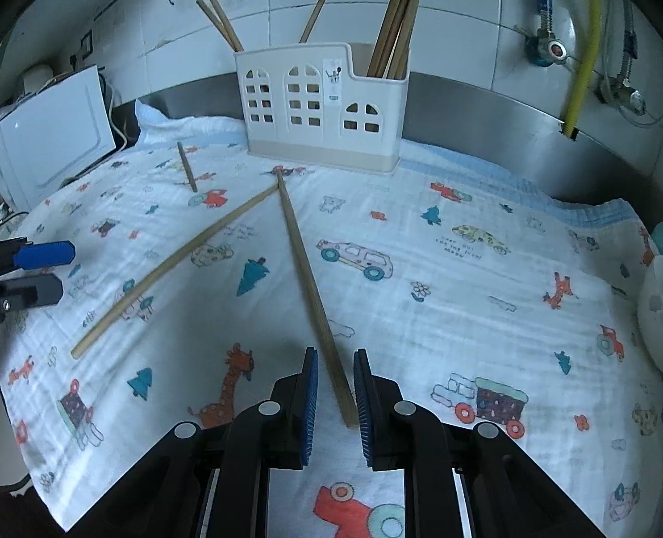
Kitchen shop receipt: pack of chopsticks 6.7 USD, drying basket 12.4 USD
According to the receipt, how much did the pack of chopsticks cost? The pack of chopsticks cost 6.7 USD.
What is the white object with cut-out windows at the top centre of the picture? A utensil holder
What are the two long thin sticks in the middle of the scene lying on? A patterned white cloth
How much distance separates the camera from point (x=418, y=285)? Measure in cm. No need to be exact. Answer in a sentence. Seen from the camera, point (x=418, y=285) lies at a depth of 17 centimeters.
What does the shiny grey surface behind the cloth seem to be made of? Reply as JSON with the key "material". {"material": "metal"}
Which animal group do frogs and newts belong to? Amphibians
How far from point (x=330, y=388) is the white utensil holder located at (x=325, y=109)? Measure in cm. No need to be exact. Answer in a sentence. The actual distance between the white utensil holder located at (x=325, y=109) and point (x=330, y=388) is close to 25 centimeters.
